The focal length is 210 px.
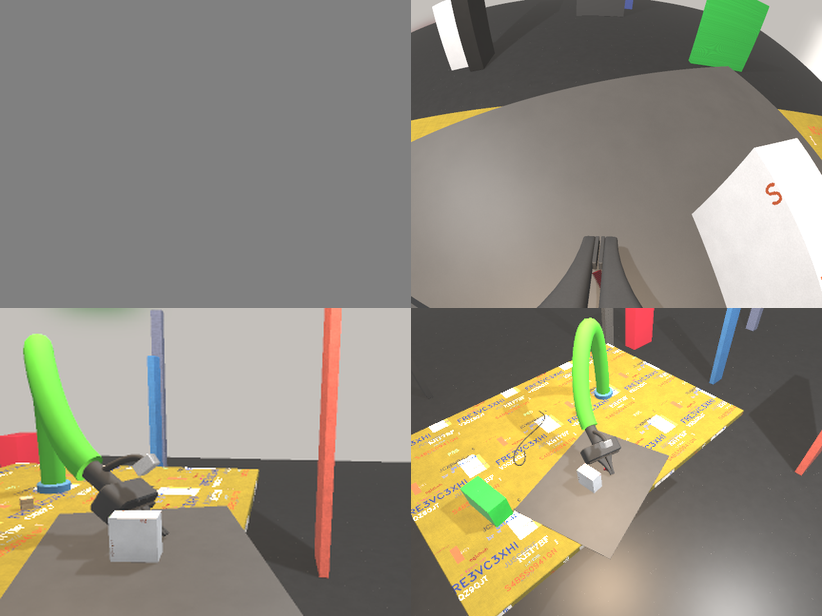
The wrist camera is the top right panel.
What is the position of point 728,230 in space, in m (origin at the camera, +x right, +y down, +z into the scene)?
(0.060, 0.041, 0.096)

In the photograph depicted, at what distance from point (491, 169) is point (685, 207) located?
0.14 metres

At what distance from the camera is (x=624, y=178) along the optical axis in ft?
0.48

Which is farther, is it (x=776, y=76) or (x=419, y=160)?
(x=776, y=76)

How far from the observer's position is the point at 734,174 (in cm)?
8.9

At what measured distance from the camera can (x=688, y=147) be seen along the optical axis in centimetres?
17.0

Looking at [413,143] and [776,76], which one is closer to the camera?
[413,143]

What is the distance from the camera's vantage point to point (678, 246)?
0.389 ft

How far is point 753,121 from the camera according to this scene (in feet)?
0.68

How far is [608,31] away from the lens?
6.213ft

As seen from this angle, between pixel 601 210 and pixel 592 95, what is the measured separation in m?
0.12

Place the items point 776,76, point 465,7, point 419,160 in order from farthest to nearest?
1. point 776,76
2. point 465,7
3. point 419,160

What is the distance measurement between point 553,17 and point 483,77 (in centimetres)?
148.9

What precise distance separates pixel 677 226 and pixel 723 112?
0.14m

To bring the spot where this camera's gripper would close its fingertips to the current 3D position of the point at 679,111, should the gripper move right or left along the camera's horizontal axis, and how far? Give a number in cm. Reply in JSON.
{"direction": "right", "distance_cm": 7.1}

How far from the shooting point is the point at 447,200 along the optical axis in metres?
0.12

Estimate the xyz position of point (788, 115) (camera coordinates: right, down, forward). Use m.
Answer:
(0.260, -0.058, 0.236)

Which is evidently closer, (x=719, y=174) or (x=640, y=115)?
(x=719, y=174)

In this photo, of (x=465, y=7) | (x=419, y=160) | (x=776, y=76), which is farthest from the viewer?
(x=776, y=76)

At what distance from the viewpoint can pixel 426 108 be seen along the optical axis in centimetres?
102.9

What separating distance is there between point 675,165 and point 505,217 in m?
0.13

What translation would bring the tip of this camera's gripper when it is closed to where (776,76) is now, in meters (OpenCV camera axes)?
(1.960, -0.990, 1.779)

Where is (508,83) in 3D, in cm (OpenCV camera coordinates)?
(-72.5, -47.8, 122.1)

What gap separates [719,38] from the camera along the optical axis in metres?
1.41

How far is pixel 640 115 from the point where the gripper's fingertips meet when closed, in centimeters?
11.7

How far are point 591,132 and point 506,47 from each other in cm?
199.7
